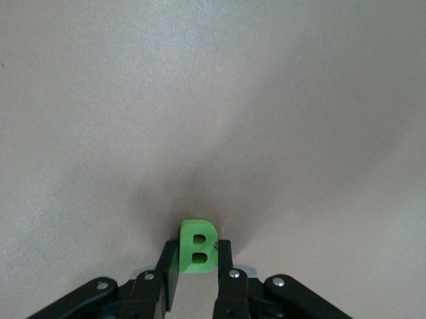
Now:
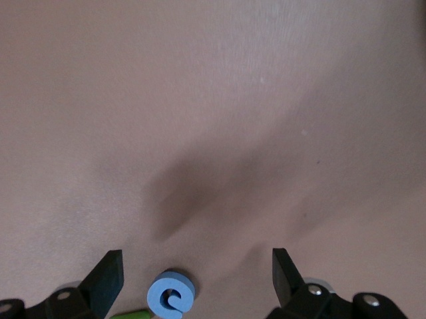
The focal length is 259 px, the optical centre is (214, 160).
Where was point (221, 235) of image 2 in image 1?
out of view
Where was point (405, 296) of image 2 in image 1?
[165, 157]
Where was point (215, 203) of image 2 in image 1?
out of view
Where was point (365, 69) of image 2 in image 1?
out of view
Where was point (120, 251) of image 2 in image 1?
on the gripper
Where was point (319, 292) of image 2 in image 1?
on the gripper
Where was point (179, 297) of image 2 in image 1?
out of view
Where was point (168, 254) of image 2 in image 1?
out of view
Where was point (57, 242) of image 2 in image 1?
out of view
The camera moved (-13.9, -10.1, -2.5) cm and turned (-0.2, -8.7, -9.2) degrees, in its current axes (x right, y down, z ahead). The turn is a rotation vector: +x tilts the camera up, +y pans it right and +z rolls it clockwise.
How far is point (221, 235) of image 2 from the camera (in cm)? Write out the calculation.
Same point in image 1: out of view, so can't triangulate
Estimated depth ≈ 17.6 cm
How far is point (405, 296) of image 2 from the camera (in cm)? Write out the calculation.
Same point in image 1: (165, 157)
Lens distortion: small
With the camera's turn undone = (165, 157) rotated by (0.2, 8.7, 9.2) degrees = (206, 152)
Parallax in x = 206 − 405 = -199 px
Pixels from centre = 206 − 214 = -8 px
Depth = (focal length × move right − pixels from centre × move ahead) / parallax = (259 × (-13.9) − (-8) × (-2.5)) / (-199) = (-3600.1 − 20) / (-199) = -3620.1 / (-199) = 18.2 cm
